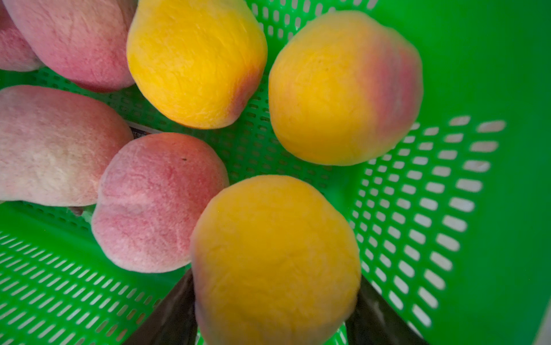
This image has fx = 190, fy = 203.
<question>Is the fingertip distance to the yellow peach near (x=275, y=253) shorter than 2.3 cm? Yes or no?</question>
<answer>no</answer>
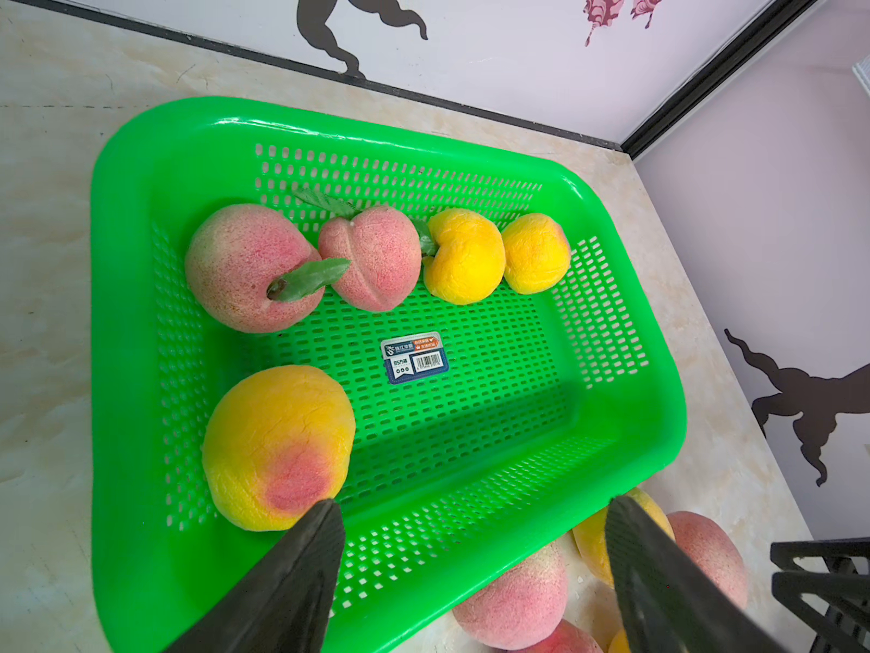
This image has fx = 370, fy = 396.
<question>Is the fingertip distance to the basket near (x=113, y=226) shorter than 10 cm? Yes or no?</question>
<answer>no</answer>
